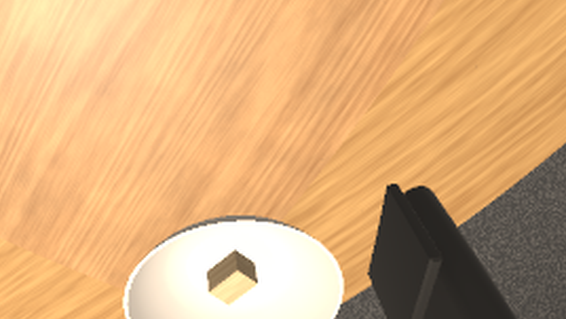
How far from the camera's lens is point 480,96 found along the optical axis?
0.463 metres

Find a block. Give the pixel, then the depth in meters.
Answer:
[231,277], 0.482 meters

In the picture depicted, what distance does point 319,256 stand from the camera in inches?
18.88

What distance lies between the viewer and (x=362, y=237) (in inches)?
20.57

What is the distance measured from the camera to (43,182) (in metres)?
0.439
